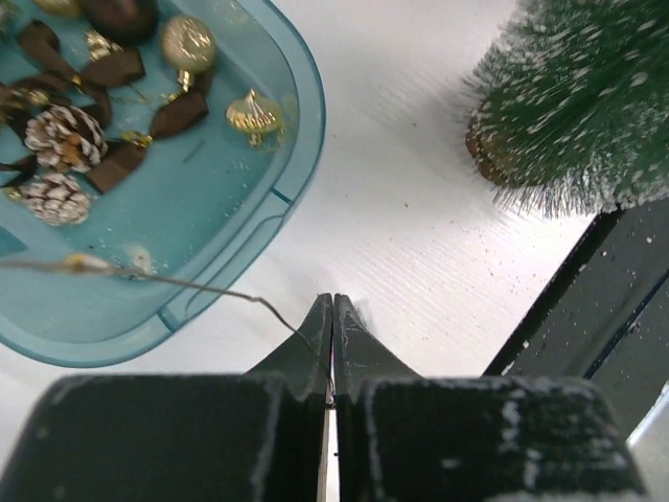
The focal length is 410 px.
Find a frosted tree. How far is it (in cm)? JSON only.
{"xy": [568, 135], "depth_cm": 18.2}
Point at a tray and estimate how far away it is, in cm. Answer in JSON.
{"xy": [207, 201], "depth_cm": 31.5}
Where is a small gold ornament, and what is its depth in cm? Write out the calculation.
Position in the image: (256, 115)
Edges: (239, 99), (271, 132)
Apparent size = √((271 - 239)² + (132 - 99)²) = 46 px
Real size ≈ 3.2 cm
Depth = focal length · real size / apparent size = 410 · 3.2 / 46 = 28.5 cm
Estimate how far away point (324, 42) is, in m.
0.310
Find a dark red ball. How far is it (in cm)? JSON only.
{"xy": [127, 21], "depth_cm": 27.1}
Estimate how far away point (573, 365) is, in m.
0.331
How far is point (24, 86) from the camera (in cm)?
28.4
